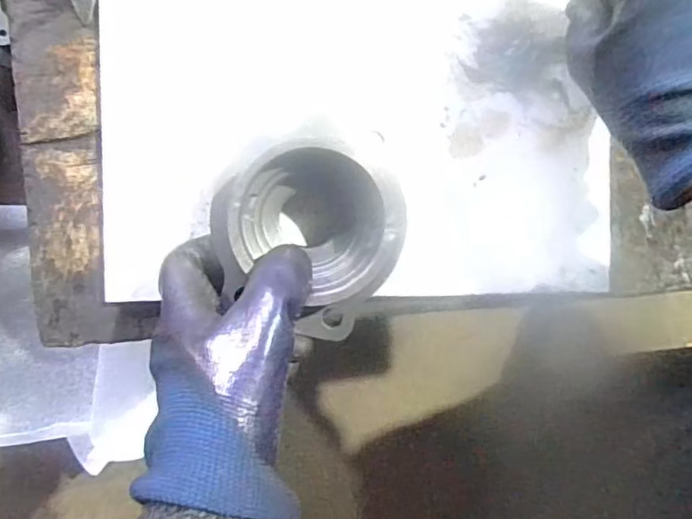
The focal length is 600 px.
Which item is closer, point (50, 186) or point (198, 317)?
point (198, 317)

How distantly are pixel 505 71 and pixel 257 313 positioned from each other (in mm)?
210

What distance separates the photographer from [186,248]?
0.310 meters

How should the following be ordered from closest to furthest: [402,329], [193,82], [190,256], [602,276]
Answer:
[190,256]
[193,82]
[602,276]
[402,329]

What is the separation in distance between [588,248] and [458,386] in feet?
1.074

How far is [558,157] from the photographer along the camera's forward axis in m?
0.366

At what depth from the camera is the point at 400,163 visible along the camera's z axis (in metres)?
0.351

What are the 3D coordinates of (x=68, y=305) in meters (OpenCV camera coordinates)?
(-0.168, 0.027, 0.351)

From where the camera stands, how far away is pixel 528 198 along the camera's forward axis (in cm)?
36.6

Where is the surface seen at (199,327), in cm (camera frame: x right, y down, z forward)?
(-6.9, 3.1, 27.7)

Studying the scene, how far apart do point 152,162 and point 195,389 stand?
145mm

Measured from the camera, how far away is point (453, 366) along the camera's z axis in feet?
2.188

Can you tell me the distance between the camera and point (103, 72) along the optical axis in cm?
32.8

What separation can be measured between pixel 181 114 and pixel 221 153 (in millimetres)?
32

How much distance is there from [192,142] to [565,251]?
233mm

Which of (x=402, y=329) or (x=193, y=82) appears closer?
(x=193, y=82)

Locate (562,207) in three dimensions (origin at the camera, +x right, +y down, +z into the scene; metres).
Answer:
(0.129, -0.033, 0.370)

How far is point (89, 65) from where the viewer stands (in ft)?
1.095

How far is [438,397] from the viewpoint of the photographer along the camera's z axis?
0.665 meters

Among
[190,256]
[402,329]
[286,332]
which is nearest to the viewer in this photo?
[286,332]

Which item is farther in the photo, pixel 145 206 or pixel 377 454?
pixel 377 454

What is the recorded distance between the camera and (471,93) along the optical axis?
355 millimetres

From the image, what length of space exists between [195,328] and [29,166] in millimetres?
159
